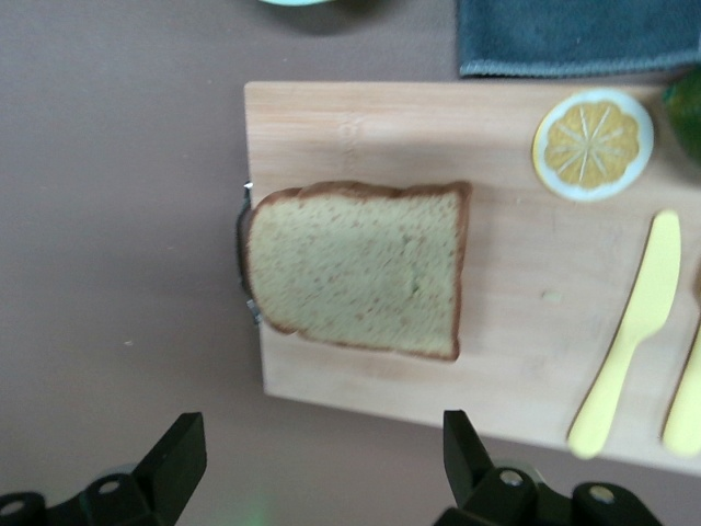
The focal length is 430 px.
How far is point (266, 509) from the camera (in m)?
0.414
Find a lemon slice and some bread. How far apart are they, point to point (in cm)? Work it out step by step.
Lemon slice: at (593, 144), depth ~ 22.5 cm
Bread: at (357, 269), depth ~ 27.1 cm
Difference across the image ~ 14.2 cm
Depth difference = 27.1 - 22.5 = 4.6 cm
Straight-line distance = sqrt(difference across the image**2 + depth difference**2) = sqrt(14.2**2 + 4.6**2) = 14.9 cm
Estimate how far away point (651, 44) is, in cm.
21.3
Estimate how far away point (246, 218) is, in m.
0.307
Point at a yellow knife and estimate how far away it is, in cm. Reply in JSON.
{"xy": [627, 334], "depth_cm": 25.7}
